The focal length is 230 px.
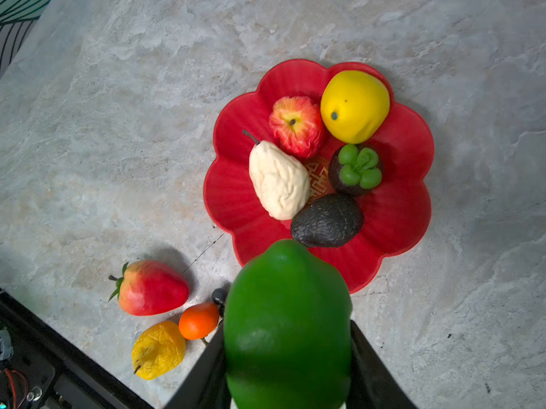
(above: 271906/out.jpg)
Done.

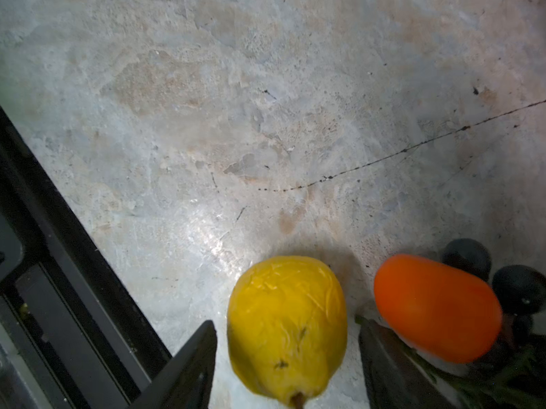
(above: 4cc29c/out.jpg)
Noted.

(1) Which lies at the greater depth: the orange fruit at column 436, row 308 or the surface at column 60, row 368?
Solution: The surface at column 60, row 368
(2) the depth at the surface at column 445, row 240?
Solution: 115 millimeters
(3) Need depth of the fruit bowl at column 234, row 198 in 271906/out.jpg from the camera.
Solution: 281 millimeters
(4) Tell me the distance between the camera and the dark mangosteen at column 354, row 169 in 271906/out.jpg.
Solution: 233 millimeters
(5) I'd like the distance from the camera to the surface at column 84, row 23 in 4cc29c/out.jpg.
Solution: 148 millimeters
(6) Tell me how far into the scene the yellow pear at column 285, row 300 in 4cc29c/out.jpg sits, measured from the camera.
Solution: 84 millimeters
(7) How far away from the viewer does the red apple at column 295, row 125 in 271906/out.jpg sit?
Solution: 246 millimeters
